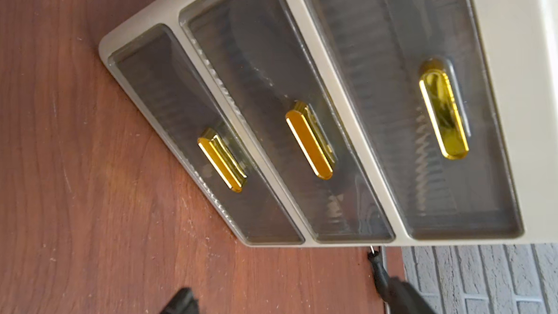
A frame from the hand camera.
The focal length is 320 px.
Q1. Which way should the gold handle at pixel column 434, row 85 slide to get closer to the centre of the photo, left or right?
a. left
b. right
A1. a

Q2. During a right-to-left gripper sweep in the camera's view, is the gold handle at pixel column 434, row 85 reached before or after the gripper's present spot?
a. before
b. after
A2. a

